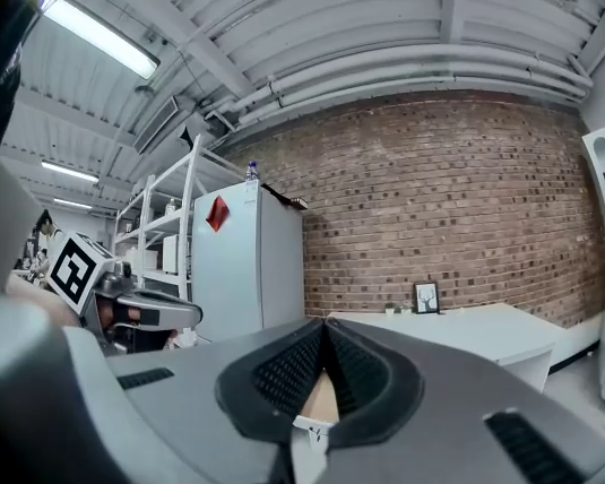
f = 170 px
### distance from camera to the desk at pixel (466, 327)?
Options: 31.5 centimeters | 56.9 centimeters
56.9 centimeters

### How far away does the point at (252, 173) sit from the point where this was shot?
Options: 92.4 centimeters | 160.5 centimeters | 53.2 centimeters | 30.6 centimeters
92.4 centimeters

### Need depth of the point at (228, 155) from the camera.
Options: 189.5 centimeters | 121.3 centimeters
189.5 centimeters

